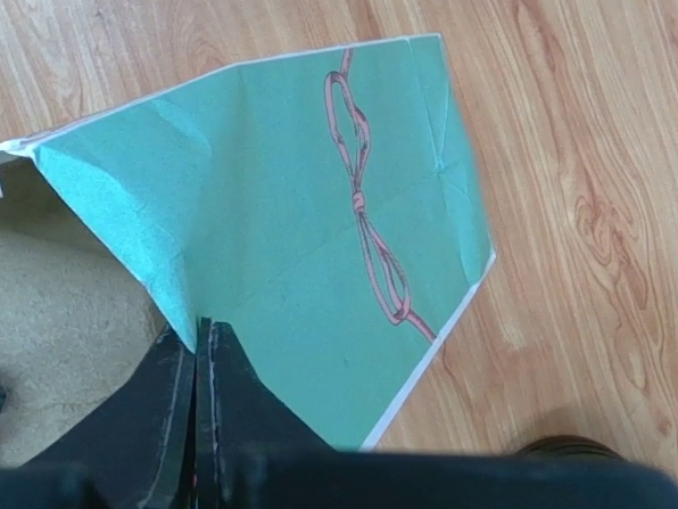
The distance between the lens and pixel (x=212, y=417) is 0.092 metres.
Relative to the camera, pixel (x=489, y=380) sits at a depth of 0.496 metres.
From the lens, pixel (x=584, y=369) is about 0.505 metres away.
